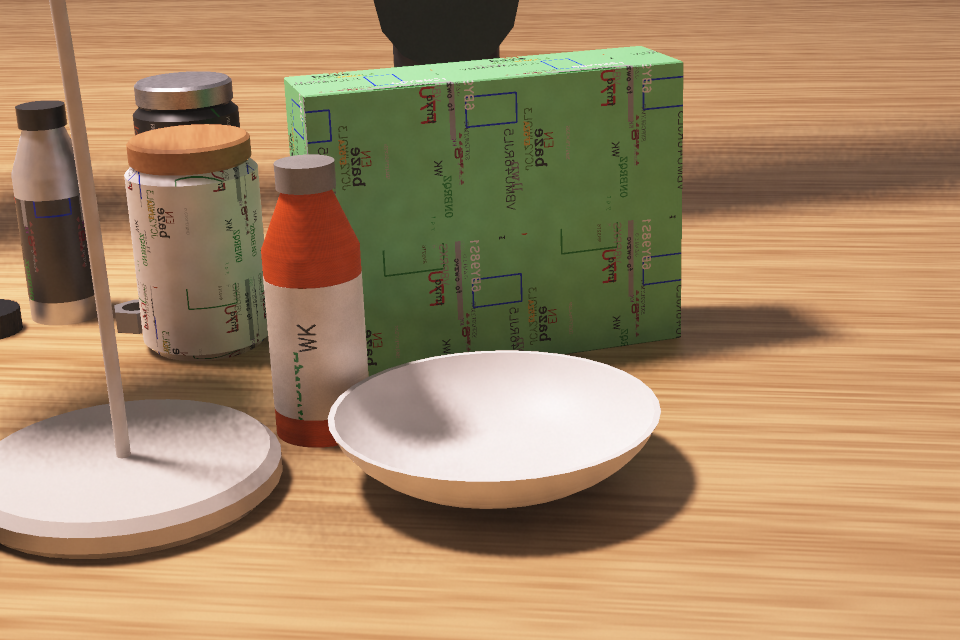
Range to the spot at <569, 292>? Use m. Answer: 0.869
Taking 3 metres as the threshold, is the spot at <729, 236> beyond it from the camera? True or false? Answer: false
I want the depth gap: how far behind the bottle at <311, 300> is the jar at <197, 241>? Use m. Answer: 0.120
